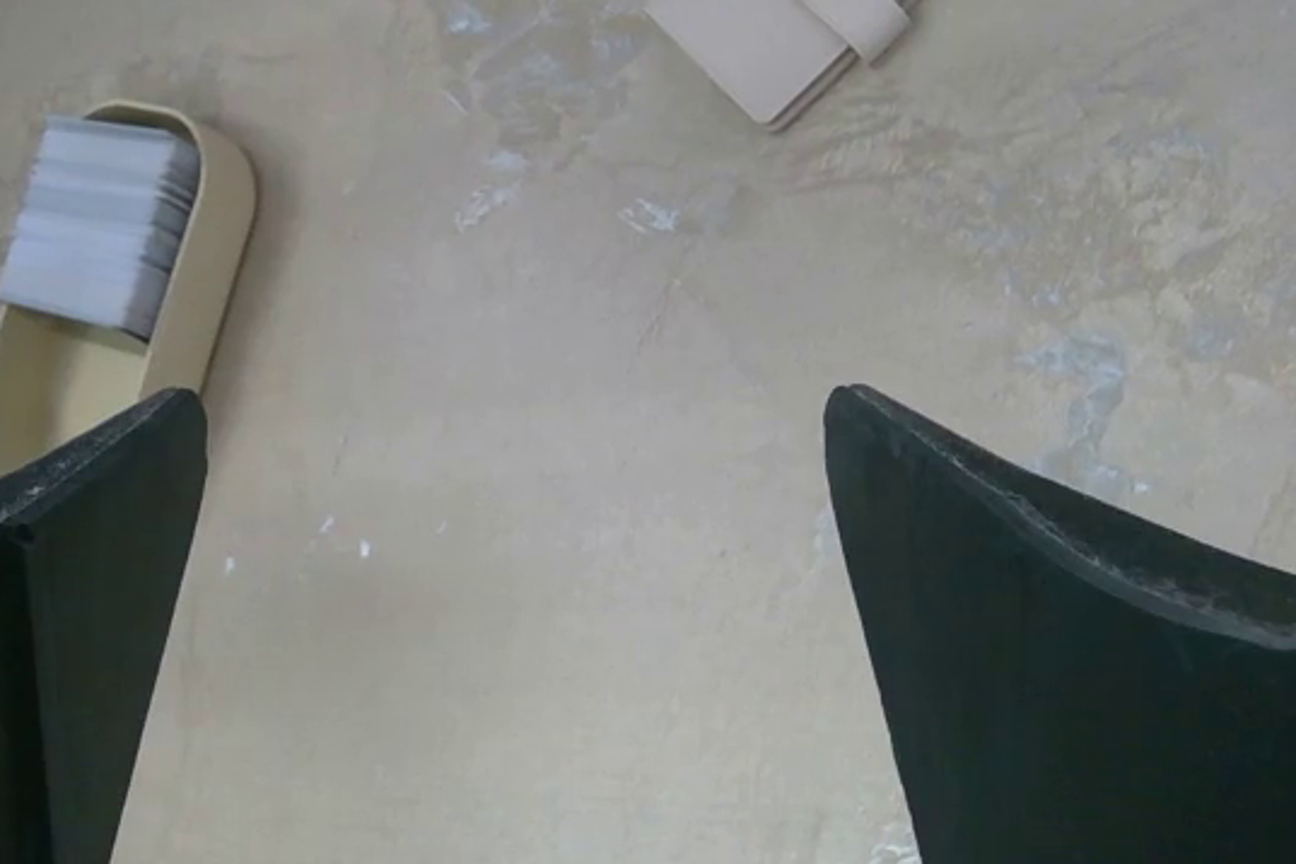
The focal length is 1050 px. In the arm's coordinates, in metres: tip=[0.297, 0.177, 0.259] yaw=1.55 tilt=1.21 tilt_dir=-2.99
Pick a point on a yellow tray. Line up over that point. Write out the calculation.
Yellow tray: pixel (66, 370)
Spot straight below the gripper: (822, 520)
Error right in the picture ≈ -0.362 m
Error up in the picture ≈ 0.084 m
Picture right, in the arm's axes = (cos(yaw), sin(yaw)) = (cos(1.55), sin(1.55)) = (0.021, 1.000)
Picture up, in the arm's axes = (-sin(yaw), cos(yaw)) = (-1.000, 0.021)
Move = error right × picture right + error up × picture up = -0.362 × (0.021, 1.000) + 0.084 × (-1.000, 0.021) = (-0.092, -0.360) m
New position = tip + move = (0.297, 0.177) + (-0.092, -0.360) = (0.205, -0.183) m
Length of the move = √((-0.092)² + (-0.360)²) = 0.372 m
Already lined up (within 0.02 m)? 0.372 ≥ 0.02, so no
